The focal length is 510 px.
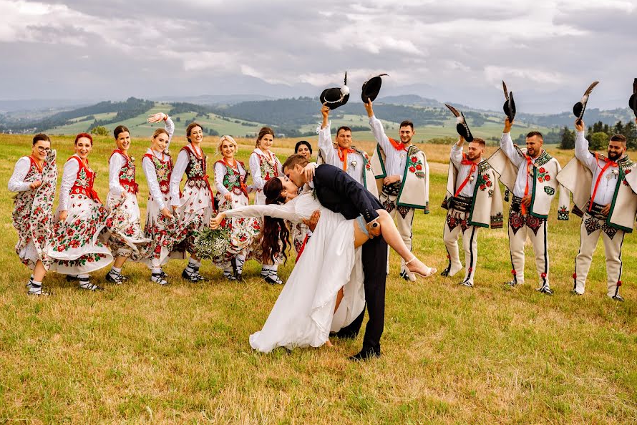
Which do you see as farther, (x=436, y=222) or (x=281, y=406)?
(x=436, y=222)

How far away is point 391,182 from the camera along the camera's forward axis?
937cm

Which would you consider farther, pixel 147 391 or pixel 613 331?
pixel 613 331

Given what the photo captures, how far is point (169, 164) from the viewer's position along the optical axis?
8.39 m

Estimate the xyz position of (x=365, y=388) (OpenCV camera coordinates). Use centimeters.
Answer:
(46, 174, 503)

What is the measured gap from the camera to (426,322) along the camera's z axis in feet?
22.8

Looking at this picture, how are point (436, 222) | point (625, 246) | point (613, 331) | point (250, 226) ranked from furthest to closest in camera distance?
point (436, 222)
point (625, 246)
point (250, 226)
point (613, 331)

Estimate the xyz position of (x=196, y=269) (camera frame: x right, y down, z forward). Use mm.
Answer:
(-2137, 996, 8883)

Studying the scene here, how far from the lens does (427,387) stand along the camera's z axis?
512 cm

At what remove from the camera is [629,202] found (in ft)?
27.0

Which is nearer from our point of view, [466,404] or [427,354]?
[466,404]

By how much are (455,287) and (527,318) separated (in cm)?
169

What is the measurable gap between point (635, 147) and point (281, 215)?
74.2 meters

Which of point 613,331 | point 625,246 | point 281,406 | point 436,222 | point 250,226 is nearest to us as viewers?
point 281,406

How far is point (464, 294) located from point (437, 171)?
24.2 m

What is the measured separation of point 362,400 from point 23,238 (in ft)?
18.7

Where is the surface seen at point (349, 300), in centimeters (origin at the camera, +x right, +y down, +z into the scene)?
(37, 103, 596)

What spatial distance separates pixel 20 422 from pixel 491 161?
7.88 metres

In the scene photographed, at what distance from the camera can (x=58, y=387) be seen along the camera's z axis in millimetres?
4820

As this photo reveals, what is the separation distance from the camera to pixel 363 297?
596 cm

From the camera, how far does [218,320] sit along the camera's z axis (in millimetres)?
6828

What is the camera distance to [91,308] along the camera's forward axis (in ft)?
22.8

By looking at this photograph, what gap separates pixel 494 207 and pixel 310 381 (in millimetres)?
5521
